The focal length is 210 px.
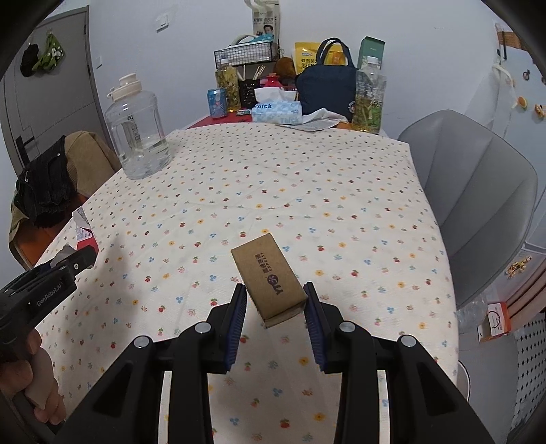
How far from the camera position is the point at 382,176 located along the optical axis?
329 mm

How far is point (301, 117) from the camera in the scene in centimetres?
50.4

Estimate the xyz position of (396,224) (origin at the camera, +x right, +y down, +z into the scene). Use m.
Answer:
(0.164, -0.013, 0.244)

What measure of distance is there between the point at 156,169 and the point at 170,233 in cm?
21.8

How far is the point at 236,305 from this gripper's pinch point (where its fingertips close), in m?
0.040

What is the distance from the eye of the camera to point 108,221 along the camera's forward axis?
0.922ft

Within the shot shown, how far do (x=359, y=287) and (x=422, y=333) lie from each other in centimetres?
8.3

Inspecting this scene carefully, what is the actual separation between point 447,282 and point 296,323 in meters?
0.185

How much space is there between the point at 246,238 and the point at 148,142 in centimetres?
31.2

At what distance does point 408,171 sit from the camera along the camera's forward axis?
35.1 cm

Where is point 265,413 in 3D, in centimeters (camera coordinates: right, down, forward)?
(-0.5, 13.4, 11.4)

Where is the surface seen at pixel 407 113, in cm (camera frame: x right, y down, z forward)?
(63.2, -56.7, 71.2)

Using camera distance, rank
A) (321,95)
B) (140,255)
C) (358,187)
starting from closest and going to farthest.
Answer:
(140,255) → (358,187) → (321,95)

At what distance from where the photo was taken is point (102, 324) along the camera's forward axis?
6.22 inches

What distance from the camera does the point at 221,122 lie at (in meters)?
0.620

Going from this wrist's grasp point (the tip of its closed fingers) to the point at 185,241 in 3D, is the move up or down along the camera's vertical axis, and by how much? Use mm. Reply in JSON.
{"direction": "up", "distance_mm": 27}

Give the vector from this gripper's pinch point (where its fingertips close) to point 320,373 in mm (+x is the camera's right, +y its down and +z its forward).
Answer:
(36, 72, 6)

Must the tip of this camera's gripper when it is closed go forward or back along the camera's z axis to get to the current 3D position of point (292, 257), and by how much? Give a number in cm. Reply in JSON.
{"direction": "forward", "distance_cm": 8.8}

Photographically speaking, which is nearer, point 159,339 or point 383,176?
point 159,339

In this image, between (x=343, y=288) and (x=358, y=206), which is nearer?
(x=343, y=288)

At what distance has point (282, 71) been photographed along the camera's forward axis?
2.284ft

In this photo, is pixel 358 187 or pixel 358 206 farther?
pixel 358 187

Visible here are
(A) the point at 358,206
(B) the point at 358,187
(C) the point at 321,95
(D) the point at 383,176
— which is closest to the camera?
(A) the point at 358,206

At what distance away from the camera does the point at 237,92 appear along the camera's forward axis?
68.2cm

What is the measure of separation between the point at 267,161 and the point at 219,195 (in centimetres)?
12.5

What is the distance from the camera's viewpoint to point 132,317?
169 mm

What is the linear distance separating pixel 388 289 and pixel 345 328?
14.0cm
